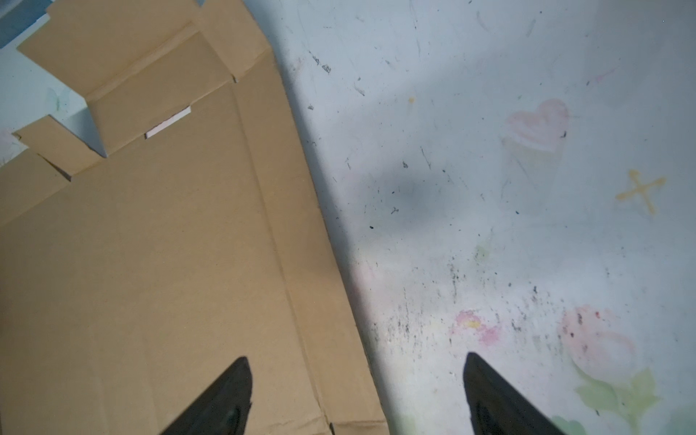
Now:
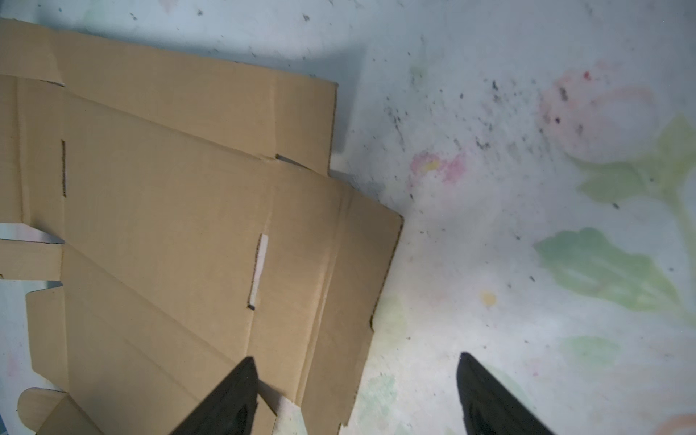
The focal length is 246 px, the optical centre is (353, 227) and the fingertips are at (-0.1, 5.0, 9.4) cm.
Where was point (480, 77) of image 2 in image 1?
[526, 278]
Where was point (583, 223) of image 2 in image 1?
[573, 416]
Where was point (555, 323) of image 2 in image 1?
out of view
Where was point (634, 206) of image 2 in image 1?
[608, 418]
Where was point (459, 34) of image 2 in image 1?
[520, 242]
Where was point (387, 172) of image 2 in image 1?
[436, 313]
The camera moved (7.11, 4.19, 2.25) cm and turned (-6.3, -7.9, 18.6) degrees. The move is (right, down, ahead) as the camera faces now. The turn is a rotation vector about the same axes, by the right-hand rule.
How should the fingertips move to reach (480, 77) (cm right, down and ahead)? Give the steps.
Same point in image 1: (526, 278)
Lens distortion: small, but non-square pixels can throw off triangulation
Depth by eye ≈ 11.8 cm
Right of the camera ≈ 6.1 cm
Down from the camera ≈ -6.8 cm
Offset = (right, down, depth) − fingertips = (6.1, -6.8, 11.8) − (-0.1, 5.0, 9.4) = (6.2, -11.8, 2.4) cm
Between the fingers? no
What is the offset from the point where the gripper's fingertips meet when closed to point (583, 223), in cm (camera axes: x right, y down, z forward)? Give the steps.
Same point in image 1: (573, 416)
Lens distortion: small
Corrected for the turn = (573, 416) rotated by (6.3, 7.9, -18.6) degrees = (678, 312)
Shift in x = 678 − 583 = 95 px
Pixels from centre = 678 − 353 = 325 px
Depth = (focal length × move right − pixels from centre × move ahead) / shift = (246 × 7.11 − 325 × 2.25) / 95 = (1749.06 − 731.25) / 95 = 1017.81 / 95 = 10.7 cm
Right of the camera = (x − centre x) × depth / focal length = (583 − 353) × 10.7 / 246 = 10.0 cm
Down from the camera = (y − centre y) × depth / focal length = (223 − 227) × 10.7 / 246 = -0.2 cm
Offset = (right, down, depth) − fingertips = (10.0, -0.2, 10.7) − (-0.1, 5.0, 9.4) = (10.1, -5.2, 1.3) cm
Between the fingers? no
